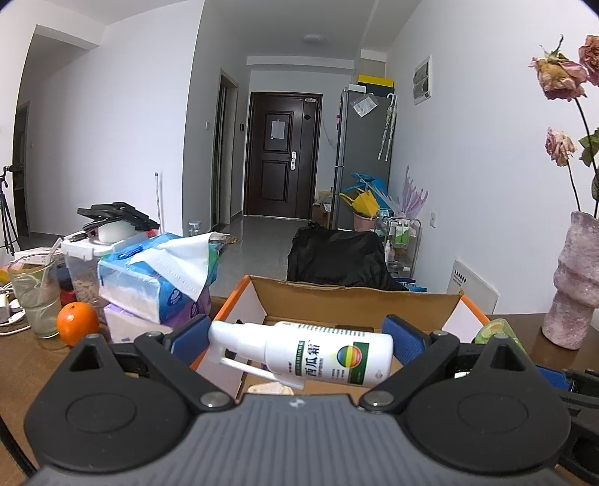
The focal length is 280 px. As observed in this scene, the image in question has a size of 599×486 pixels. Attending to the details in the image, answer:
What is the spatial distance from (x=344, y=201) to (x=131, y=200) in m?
2.164

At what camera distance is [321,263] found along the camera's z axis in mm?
1401

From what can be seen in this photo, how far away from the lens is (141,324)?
0.873 ft

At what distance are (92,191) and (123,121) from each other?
2.760ft

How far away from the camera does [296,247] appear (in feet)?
4.450

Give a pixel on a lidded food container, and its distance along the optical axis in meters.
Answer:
(84, 262), 0.299 meters

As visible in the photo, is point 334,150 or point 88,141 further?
point 334,150

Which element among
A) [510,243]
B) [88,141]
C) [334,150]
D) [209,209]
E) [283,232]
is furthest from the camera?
[334,150]

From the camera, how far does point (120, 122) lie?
218.3 cm

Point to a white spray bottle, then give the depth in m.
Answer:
(318, 353), 0.116 m

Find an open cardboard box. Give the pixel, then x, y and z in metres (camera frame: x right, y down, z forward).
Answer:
(355, 299), at (0.081, 0.070, 0.384)

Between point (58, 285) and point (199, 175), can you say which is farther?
point (199, 175)

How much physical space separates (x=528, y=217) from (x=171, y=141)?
8.685ft

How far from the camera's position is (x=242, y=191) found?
4496mm

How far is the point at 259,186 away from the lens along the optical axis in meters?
4.498

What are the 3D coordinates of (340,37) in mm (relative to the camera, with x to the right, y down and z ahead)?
(544, -2695, 2785)

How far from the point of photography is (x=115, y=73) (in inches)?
79.56

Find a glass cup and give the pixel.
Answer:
(36, 295)

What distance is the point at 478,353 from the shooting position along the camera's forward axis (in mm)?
81

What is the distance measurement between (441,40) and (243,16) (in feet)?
7.429

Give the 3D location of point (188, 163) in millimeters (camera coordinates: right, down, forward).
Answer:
(-1051, -823, 2458)

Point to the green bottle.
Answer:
(494, 331)
